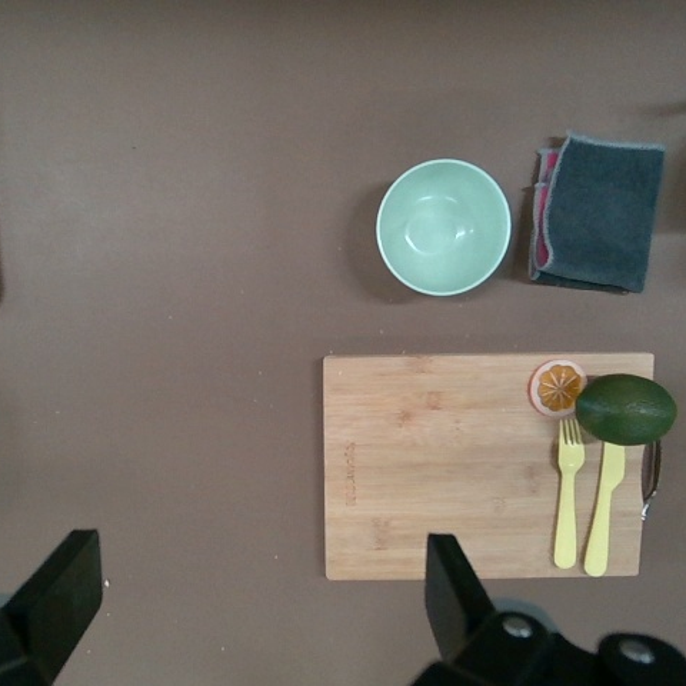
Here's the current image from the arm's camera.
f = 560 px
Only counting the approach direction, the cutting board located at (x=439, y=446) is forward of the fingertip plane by 15.2 inches.
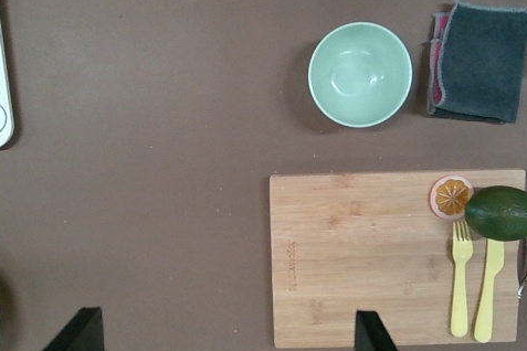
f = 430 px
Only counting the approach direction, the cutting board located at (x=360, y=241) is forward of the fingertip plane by 15.2 inches.
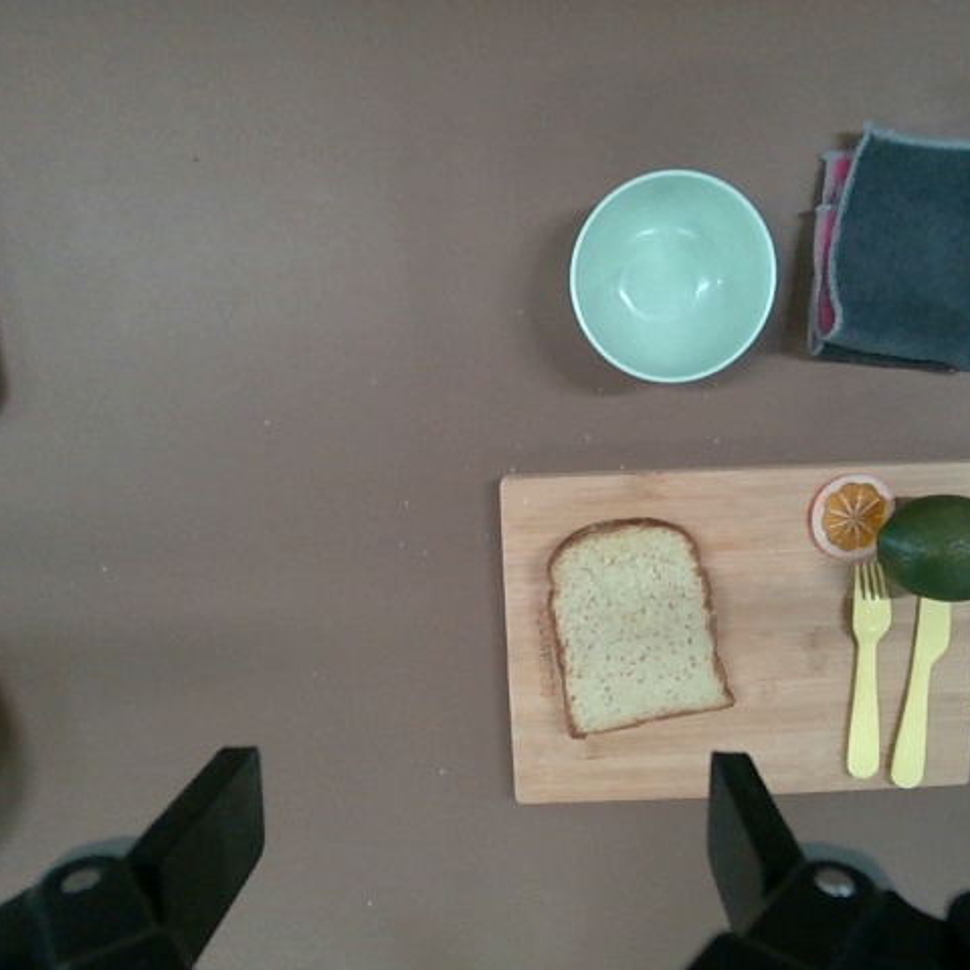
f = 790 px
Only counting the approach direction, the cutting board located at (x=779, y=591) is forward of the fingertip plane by 14.3 inches.
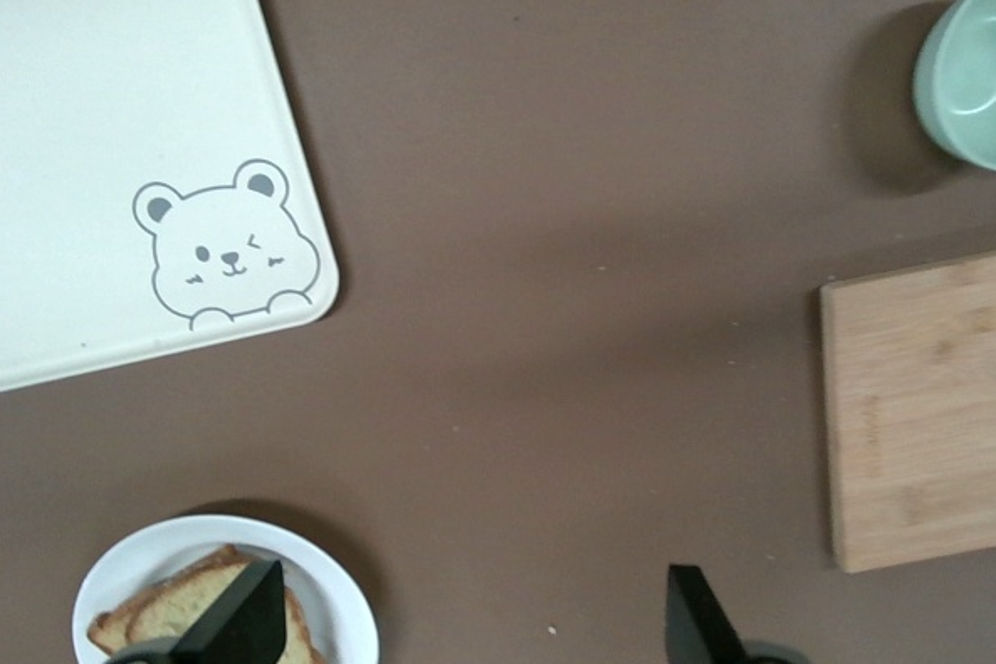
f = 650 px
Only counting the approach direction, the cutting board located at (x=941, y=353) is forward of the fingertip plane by 12.1 inches.
